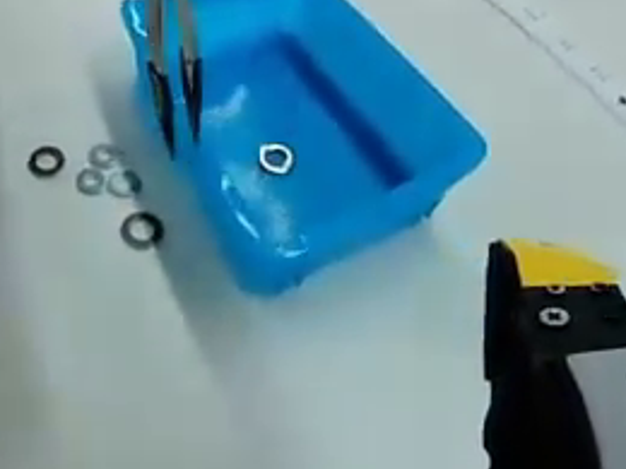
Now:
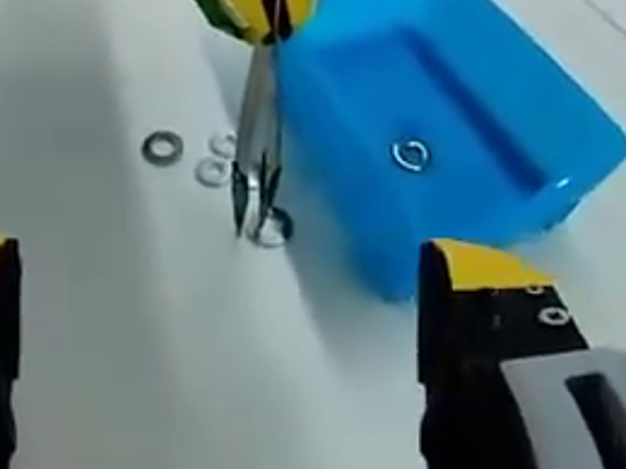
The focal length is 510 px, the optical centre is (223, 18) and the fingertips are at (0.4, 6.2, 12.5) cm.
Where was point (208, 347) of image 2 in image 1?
[92, 343]
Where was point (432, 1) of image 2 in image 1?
[304, 9]
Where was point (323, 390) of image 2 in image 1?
[201, 391]
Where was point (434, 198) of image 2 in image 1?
[296, 198]
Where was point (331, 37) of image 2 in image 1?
[208, 46]
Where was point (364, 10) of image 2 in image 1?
[238, 20]
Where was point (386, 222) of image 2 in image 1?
[250, 223]
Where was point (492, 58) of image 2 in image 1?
[358, 63]
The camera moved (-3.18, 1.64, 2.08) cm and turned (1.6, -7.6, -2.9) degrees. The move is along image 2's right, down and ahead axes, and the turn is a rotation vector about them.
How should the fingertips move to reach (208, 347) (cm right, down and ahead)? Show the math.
In image 1: (92, 343)
Lens distortion: too large to triangulate
Estimated depth ≈ 15.4 cm
Right of the camera ≈ -0.5 cm
Down from the camera ≈ 11.7 cm
Offset = (right, down, depth) - fingertips = (-0.5, 11.7, 15.4) - (0.4, 6.2, 12.5) = (-0.9, 5.5, 2.9) cm
Between the fingers? no
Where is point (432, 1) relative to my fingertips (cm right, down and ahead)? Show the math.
In image 1: (304, 9)
Lens distortion: too large to triangulate
Estimated depth ≈ 28.7 cm
Right of the camera ≈ 12.5 cm
Down from the camera ≈ -1.0 cm
Offset = (right, down, depth) - fingertips = (12.5, -1.0, 28.7) - (0.4, 6.2, 12.5) = (12.1, -7.2, 16.2) cm
Between the fingers? no
